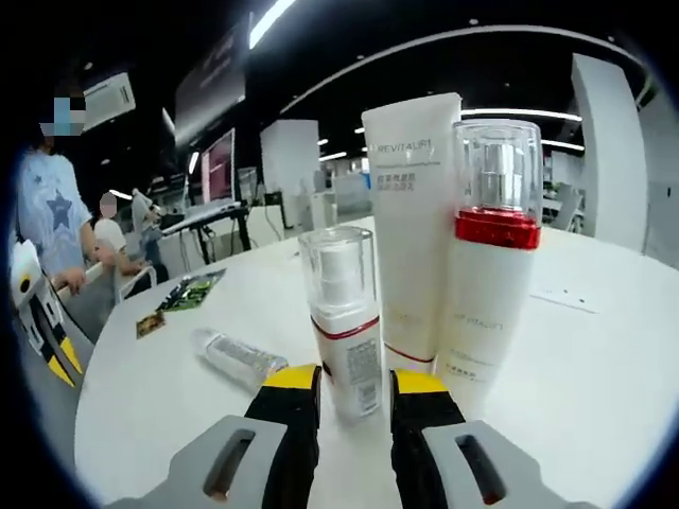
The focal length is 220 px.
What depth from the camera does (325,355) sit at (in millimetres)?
104

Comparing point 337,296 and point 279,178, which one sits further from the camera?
point 279,178

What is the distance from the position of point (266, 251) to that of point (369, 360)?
497mm

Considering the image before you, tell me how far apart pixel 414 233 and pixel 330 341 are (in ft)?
0.212

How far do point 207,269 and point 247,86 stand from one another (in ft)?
1.600

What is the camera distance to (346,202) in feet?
8.746

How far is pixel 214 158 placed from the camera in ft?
2.049

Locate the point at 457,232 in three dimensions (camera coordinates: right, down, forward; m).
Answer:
(0.042, -0.013, 0.083)

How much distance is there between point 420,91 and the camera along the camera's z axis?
9.780 ft

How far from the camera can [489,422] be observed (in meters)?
0.103

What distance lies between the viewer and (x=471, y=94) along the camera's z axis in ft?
8.764

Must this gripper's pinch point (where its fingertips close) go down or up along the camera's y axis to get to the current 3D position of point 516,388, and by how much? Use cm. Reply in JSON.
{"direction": "down", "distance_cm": 4.1}

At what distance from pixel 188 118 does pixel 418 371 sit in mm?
1039

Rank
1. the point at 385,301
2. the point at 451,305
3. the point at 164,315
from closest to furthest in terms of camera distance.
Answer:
the point at 451,305, the point at 385,301, the point at 164,315

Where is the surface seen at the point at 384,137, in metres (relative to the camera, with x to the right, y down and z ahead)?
(0.016, -0.068, 0.103)

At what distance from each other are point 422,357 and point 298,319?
0.537ft

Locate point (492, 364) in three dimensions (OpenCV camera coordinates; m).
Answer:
(0.065, 0.046, 0.083)

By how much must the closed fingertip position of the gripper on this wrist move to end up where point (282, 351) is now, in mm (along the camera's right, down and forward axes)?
(-80, 28, 74)

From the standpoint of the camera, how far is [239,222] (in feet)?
2.532

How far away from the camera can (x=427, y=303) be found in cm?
11.5

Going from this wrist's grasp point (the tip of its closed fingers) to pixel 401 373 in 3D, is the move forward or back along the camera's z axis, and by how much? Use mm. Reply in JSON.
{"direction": "back", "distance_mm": 30}

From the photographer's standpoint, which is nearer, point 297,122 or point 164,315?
point 164,315

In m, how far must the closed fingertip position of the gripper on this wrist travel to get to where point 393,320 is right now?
0.027

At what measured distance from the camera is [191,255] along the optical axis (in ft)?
4.743

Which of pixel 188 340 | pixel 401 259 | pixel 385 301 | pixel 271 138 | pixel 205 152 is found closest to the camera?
pixel 401 259

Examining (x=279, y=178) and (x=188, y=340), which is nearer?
(x=188, y=340)

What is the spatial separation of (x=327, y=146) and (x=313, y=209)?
6.836 ft
